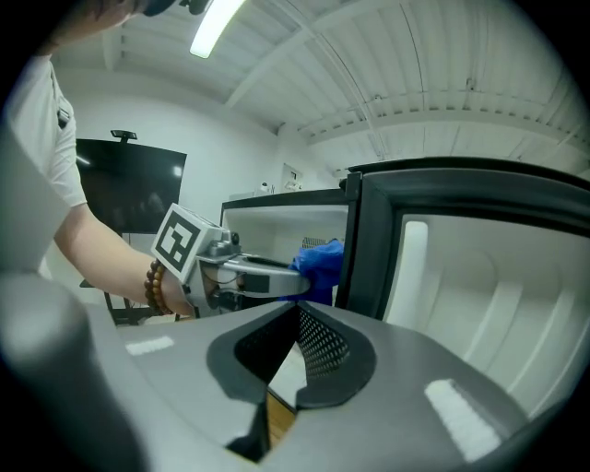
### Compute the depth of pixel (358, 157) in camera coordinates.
278.8 centimetres

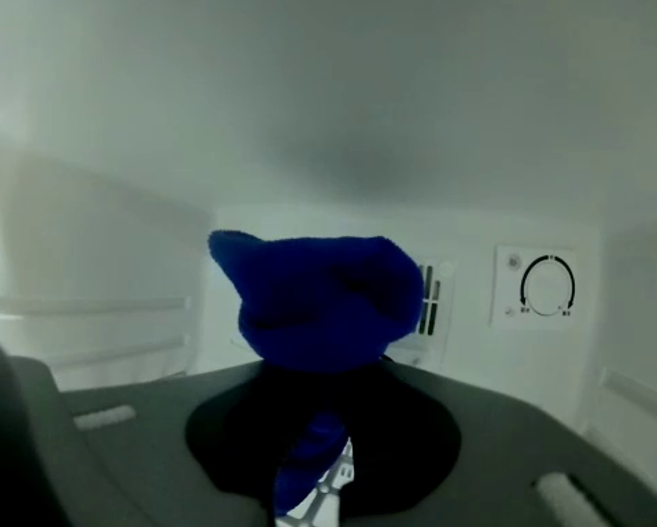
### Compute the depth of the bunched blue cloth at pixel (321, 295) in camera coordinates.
7.6 centimetres

